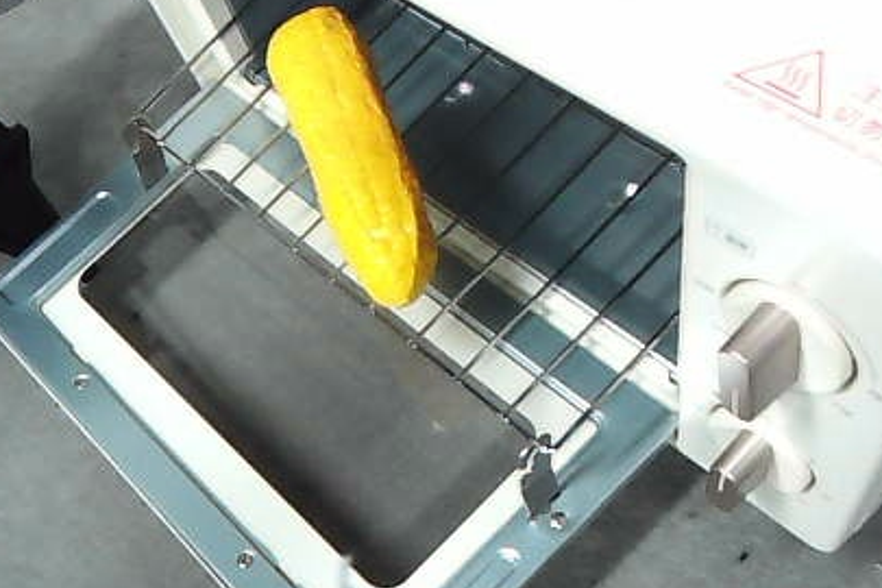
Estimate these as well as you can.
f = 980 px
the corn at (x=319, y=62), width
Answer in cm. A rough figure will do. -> around 4 centimeters
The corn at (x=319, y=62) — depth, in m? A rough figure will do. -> around 0.37 meters
